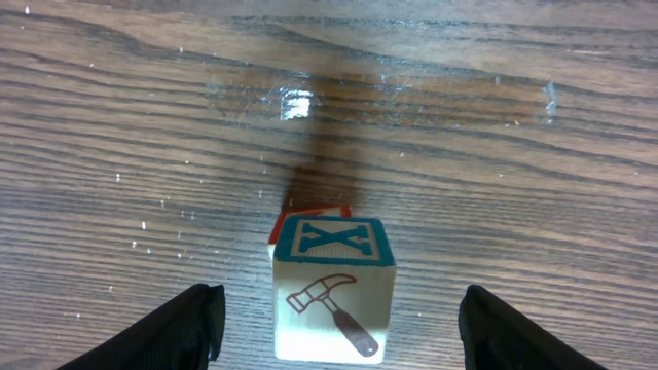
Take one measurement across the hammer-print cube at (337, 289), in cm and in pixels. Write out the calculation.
Real size: about 3.0 cm
Opposite edges: (273, 287), (392, 291)
Size in pixels = sqrt((392 - 273)^2 + (291 - 287)^2) = 119 px
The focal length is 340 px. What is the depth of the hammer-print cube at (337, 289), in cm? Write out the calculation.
Depth = focal length * real size / size in pixels = 340 * 3.0 / 119 = 8.6 cm
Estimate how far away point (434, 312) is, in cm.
15.4
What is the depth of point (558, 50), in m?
0.119
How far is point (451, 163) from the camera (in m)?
0.133
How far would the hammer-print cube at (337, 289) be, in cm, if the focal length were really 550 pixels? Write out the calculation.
Depth = focal length * real size / size in pixels = 550 * 3.0 / 119 = 13.9 cm
